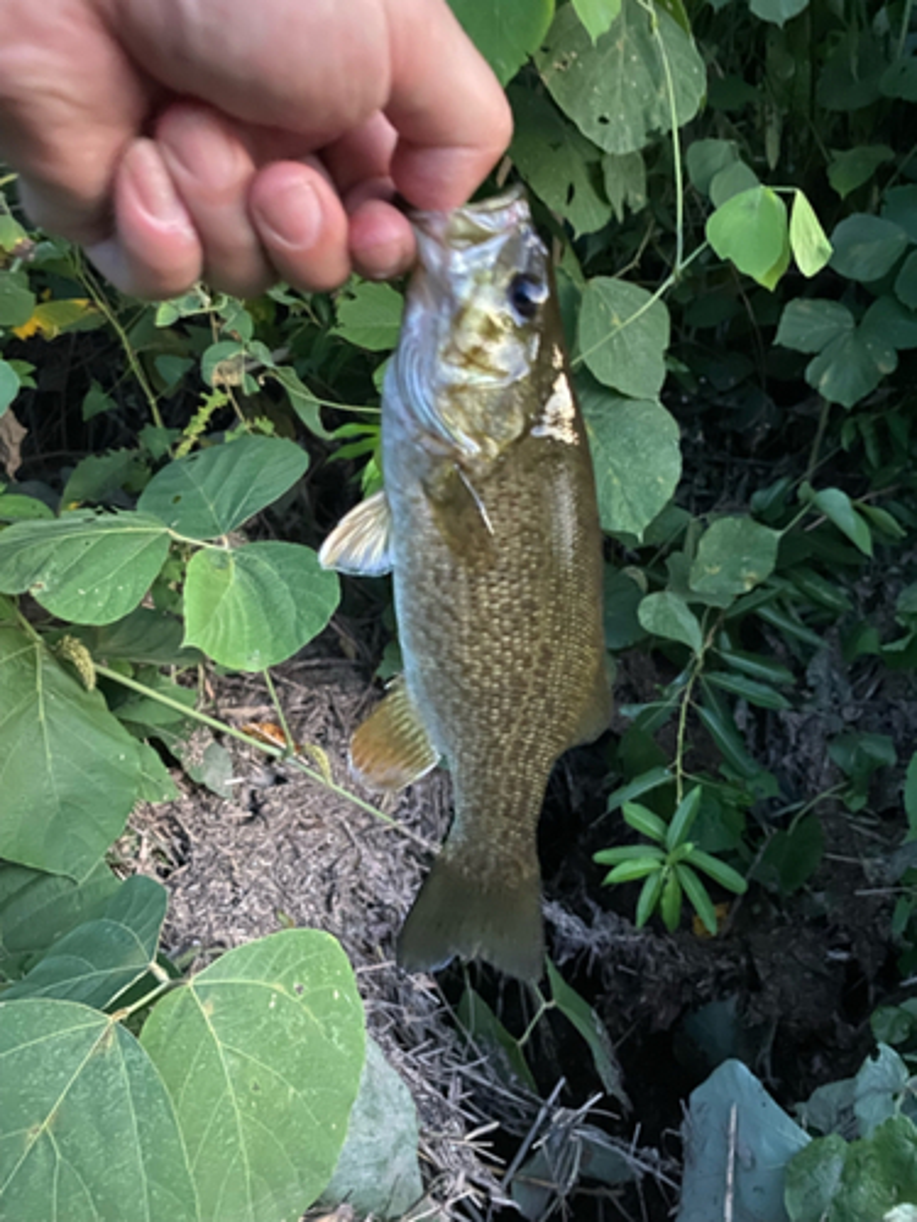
Measured from the camera, the broad green leaf at (223, 485) is 37.4 cm away.
